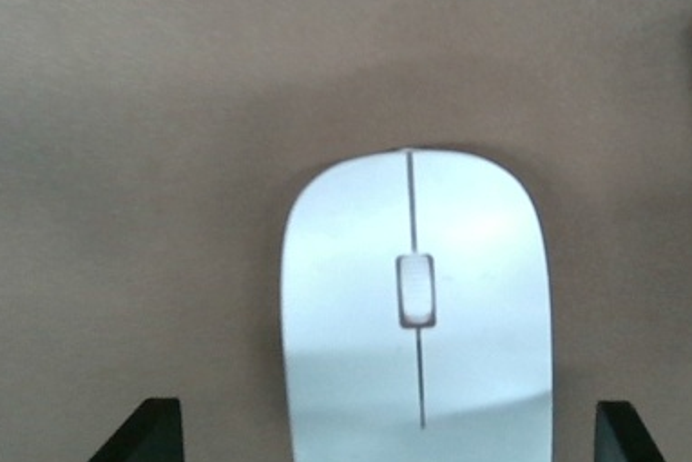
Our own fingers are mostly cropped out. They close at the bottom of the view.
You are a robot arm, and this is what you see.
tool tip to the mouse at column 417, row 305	4.6 cm
